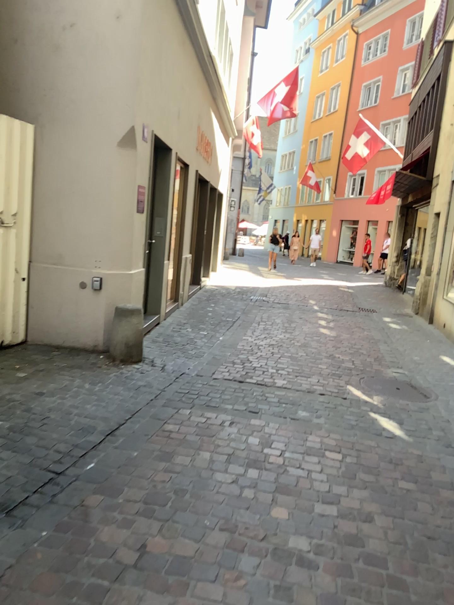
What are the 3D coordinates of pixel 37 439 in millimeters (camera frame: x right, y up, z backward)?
(-1158, -846, -3064)

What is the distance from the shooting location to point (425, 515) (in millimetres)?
2660

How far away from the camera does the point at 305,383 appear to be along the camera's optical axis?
478 cm

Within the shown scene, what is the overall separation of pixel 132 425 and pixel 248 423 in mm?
841

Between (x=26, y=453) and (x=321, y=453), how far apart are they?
5.94 feet

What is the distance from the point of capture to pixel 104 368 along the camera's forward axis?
4629 mm

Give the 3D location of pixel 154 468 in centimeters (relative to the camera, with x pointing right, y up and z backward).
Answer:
(-42, -95, -286)

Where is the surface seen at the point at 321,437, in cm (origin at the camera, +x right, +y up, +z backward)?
(66, -96, -356)

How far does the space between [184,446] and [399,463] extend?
1.40m

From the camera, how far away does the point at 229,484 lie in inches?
108

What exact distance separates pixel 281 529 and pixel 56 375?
256cm

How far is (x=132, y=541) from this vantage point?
86.0 inches

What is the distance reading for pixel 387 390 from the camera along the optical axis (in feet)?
15.8

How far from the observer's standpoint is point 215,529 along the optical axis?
2.33 m

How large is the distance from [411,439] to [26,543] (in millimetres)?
2712

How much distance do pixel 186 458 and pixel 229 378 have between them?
1772mm

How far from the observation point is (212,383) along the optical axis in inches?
180

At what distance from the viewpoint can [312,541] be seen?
2316 millimetres
